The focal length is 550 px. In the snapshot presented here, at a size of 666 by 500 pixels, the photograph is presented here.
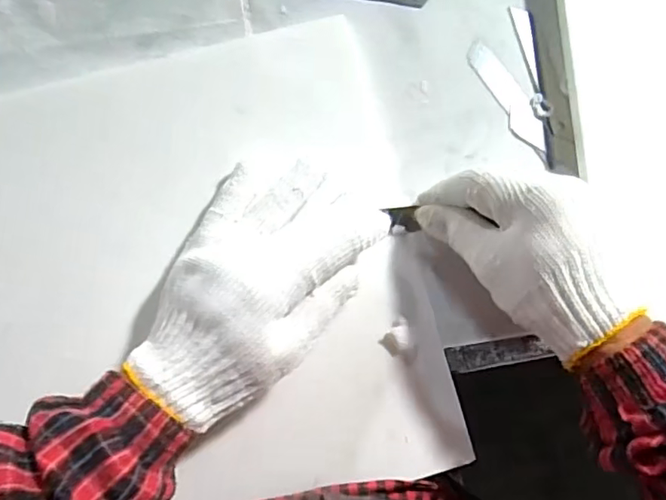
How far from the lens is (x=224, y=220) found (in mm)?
332

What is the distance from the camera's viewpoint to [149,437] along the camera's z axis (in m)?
0.279

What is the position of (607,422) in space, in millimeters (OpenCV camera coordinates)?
(140, 88, 283)

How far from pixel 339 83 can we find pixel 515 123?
126 millimetres

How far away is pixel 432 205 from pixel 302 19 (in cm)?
16.1

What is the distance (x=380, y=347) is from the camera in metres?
0.350

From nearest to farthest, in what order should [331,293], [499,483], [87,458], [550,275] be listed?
[87,458] → [550,275] → [331,293] → [499,483]

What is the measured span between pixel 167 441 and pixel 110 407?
0.110 ft

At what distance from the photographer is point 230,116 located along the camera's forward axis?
362 mm

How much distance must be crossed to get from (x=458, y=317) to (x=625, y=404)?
4.55 inches

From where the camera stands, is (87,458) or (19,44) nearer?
(87,458)

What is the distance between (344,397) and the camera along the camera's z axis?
13.58 inches

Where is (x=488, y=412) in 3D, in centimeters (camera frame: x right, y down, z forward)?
(32.9, 34.3, 117.5)

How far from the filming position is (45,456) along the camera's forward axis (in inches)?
9.95

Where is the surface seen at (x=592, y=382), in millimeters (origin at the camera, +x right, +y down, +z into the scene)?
(135, 69, 288)

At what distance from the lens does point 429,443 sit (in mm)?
345

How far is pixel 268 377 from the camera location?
0.301 metres

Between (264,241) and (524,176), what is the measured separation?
18.5cm

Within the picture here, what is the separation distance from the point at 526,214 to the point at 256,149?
17.2cm

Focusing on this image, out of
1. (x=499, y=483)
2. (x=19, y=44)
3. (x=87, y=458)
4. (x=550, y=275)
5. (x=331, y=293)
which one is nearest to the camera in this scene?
(x=87, y=458)

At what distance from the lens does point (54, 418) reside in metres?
0.267

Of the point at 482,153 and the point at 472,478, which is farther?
the point at 472,478

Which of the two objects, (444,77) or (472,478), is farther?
(472,478)
